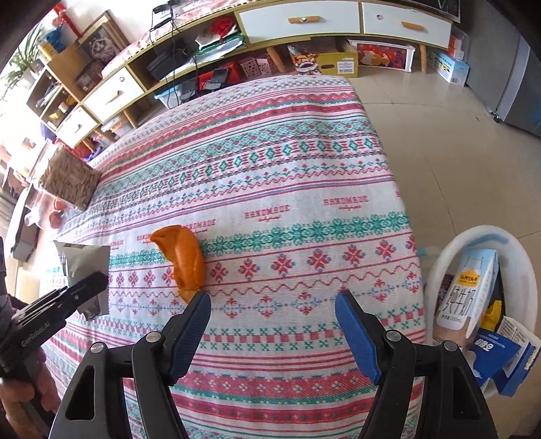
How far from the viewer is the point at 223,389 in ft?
0.43

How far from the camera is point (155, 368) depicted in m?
0.05

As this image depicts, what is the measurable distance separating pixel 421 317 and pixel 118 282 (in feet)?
1.03

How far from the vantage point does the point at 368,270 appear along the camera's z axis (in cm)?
14.9

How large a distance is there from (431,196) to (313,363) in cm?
55.7

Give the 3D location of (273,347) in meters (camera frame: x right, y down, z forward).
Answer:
(0.002, 0.095, 0.138)

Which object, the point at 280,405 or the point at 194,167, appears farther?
the point at 194,167

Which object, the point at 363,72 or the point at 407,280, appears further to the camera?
the point at 363,72

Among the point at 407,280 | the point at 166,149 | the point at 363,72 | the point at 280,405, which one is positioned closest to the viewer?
the point at 280,405

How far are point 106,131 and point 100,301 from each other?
4.486ft

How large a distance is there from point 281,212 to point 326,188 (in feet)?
0.15

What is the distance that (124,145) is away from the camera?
316 millimetres

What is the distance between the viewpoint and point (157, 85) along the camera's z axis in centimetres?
78.1

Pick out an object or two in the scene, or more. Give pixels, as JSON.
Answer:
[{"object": "white trash bin", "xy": [515, 244]}]

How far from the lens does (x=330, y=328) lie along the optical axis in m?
0.14

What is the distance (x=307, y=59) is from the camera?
0.69m

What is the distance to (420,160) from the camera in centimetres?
51.4

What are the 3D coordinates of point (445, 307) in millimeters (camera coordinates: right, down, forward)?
(170, 81, 142)
